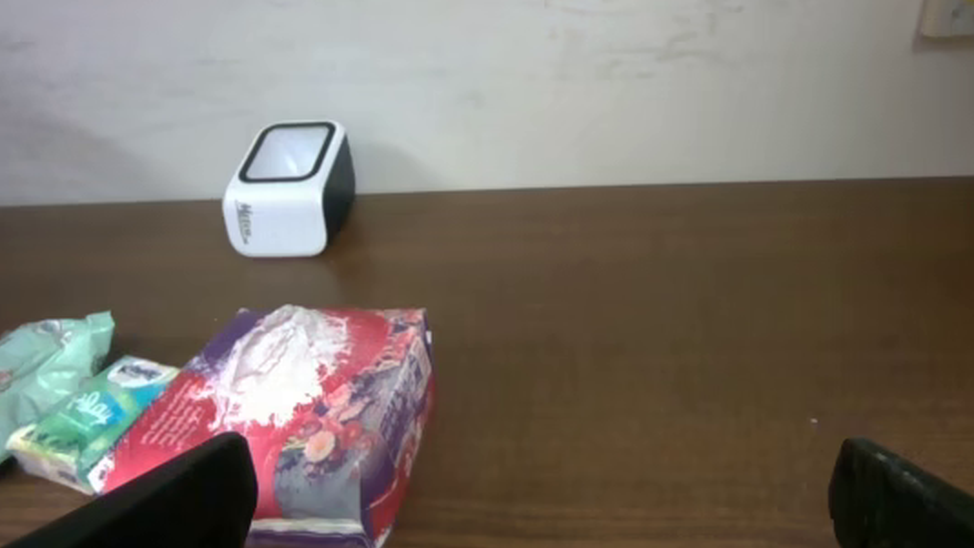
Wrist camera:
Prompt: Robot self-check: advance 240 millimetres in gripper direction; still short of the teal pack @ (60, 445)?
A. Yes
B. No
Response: B.

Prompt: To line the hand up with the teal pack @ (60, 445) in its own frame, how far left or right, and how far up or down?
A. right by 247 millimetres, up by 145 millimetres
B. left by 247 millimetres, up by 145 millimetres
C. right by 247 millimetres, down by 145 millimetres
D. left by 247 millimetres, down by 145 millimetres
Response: D.

